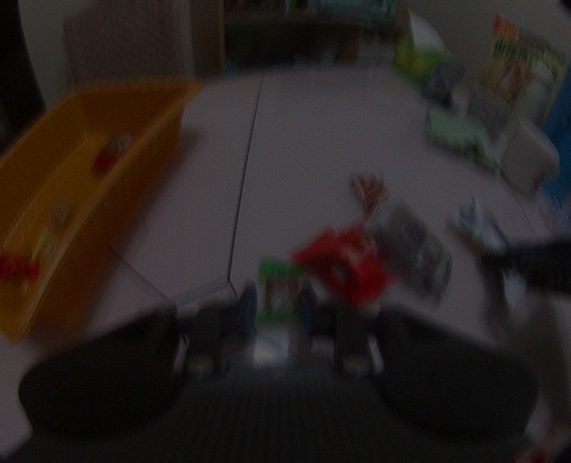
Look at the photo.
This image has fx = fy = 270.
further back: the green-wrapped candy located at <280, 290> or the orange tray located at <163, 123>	the orange tray
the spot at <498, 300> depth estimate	173mm
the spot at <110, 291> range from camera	166mm
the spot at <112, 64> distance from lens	655mm
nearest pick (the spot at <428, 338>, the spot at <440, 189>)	the spot at <428, 338>
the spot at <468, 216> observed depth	199mm
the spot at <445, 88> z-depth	369mm
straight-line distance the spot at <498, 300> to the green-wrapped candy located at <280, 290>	203mm
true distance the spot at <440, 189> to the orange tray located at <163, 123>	283mm
